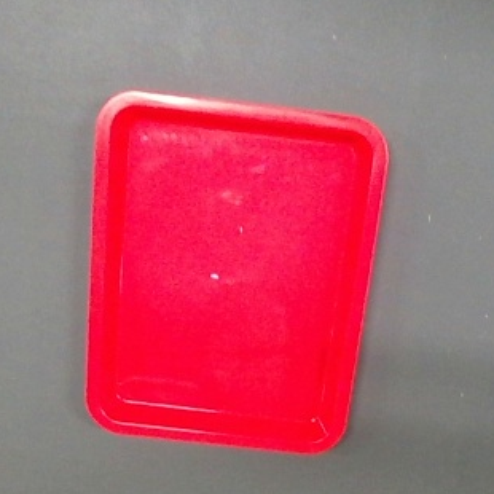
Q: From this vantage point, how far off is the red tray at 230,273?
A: 608 mm
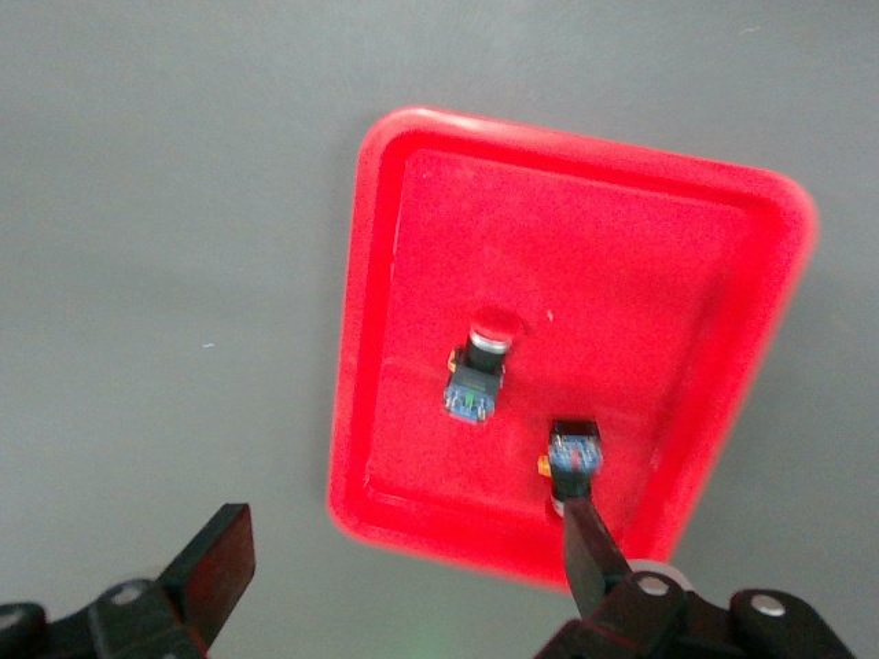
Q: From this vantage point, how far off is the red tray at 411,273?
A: 369 mm
